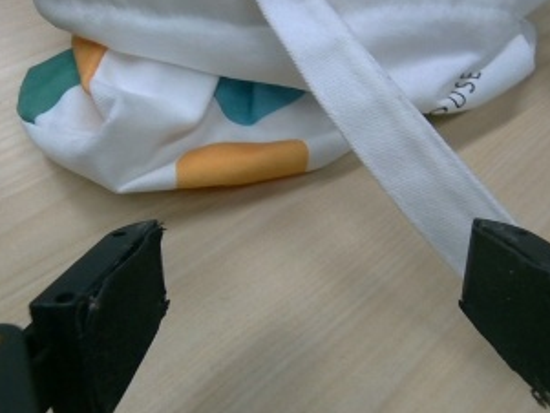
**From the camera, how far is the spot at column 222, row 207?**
17.4 cm, roughly.

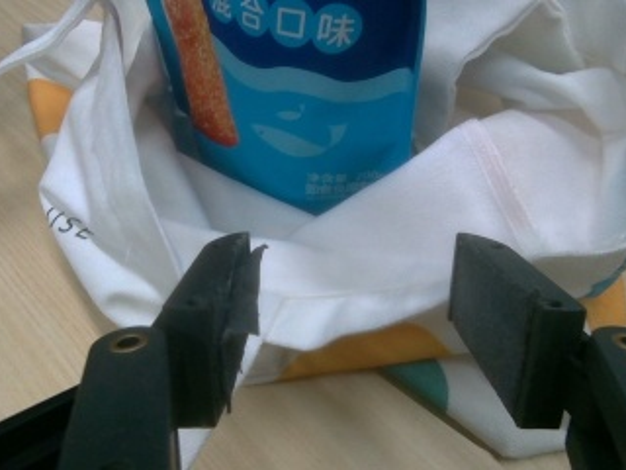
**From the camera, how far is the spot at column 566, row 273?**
10.4 cm, roughly.

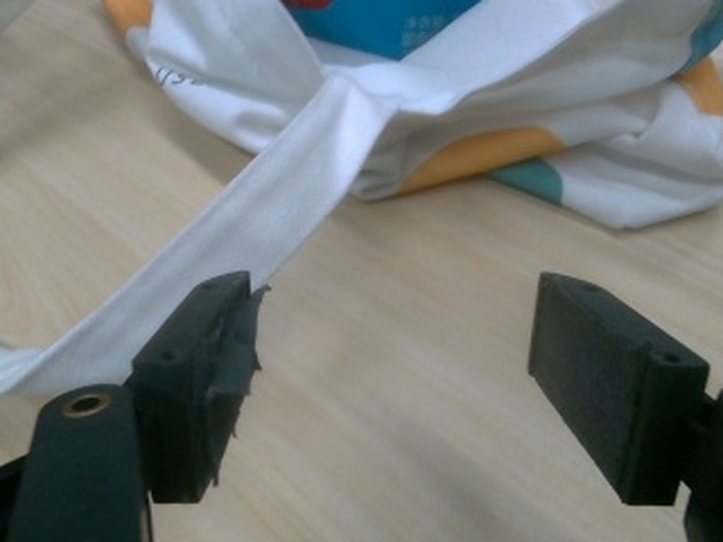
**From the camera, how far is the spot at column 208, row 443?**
7.0 cm, roughly.

